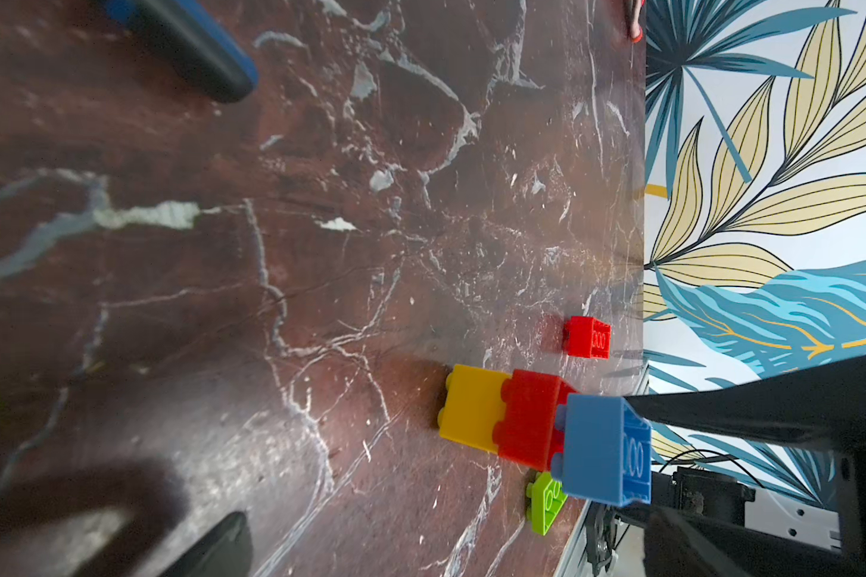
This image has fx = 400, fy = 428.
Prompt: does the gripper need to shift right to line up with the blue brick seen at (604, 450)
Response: Yes.

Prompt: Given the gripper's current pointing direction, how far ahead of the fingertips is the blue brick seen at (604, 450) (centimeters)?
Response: 3.4

